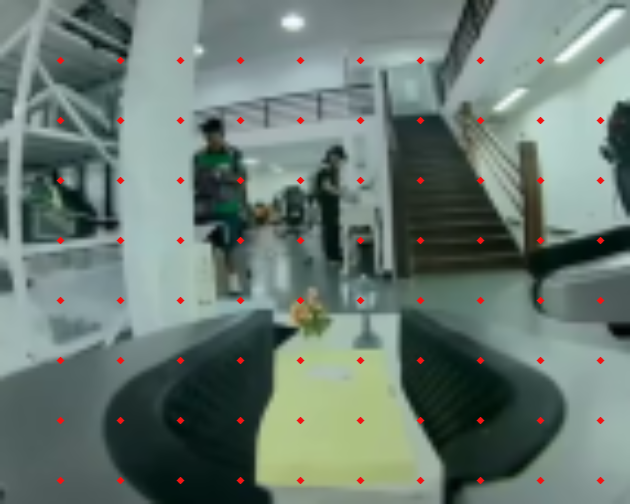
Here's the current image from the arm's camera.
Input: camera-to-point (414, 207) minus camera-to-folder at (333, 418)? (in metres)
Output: 3.07 meters
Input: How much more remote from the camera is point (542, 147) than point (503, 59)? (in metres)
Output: 0.87 meters
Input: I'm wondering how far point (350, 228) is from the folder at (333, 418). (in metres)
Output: 2.75 meters
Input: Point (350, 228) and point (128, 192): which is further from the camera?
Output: point (350, 228)
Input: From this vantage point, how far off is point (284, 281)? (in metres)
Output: 3.18 meters
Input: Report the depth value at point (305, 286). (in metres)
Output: 2.93 meters
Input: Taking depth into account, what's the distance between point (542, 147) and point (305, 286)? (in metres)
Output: 4.21 meters
